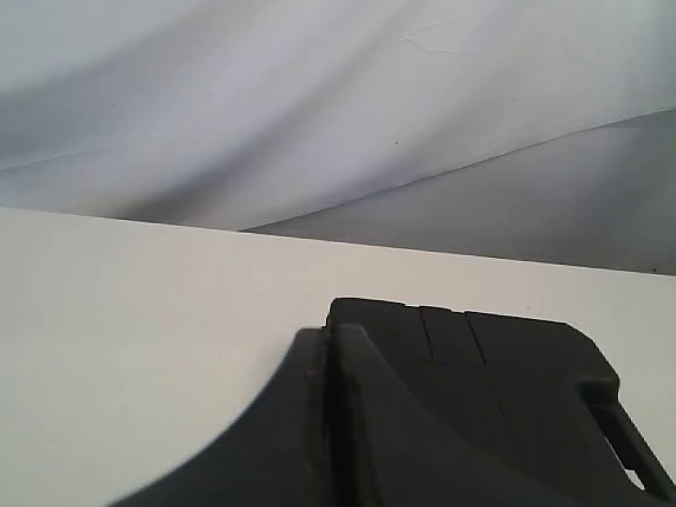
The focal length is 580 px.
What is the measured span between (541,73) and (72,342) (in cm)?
75.9

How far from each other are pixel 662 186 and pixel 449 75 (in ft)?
1.35

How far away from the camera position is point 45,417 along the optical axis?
394mm

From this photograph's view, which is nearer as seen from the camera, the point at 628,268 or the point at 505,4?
the point at 505,4

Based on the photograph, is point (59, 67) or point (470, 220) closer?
point (59, 67)

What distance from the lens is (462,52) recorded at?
873 millimetres

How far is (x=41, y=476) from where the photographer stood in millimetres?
352

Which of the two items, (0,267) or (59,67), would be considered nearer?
(0,267)

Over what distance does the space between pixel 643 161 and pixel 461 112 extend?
0.32 m

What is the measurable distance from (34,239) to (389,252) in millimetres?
393

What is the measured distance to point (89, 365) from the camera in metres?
0.45

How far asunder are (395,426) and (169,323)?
0.46 m

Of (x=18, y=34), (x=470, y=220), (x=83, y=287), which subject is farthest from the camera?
(x=470, y=220)

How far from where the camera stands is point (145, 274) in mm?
579

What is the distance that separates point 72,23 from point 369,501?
0.92m

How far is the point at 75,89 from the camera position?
0.86 meters

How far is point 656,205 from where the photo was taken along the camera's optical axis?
1002 millimetres

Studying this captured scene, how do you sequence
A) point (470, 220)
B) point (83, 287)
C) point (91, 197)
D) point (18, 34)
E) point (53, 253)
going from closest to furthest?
point (83, 287)
point (53, 253)
point (18, 34)
point (91, 197)
point (470, 220)

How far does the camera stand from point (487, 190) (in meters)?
0.98

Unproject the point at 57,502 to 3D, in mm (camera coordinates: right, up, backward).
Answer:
(-161, -143, -338)

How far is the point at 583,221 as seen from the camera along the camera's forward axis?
40.08 inches

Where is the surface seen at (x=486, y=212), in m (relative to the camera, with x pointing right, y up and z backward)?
(0.254, 0.071, -1.002)

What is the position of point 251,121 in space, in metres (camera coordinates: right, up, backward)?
(-0.134, 0.205, -0.892)
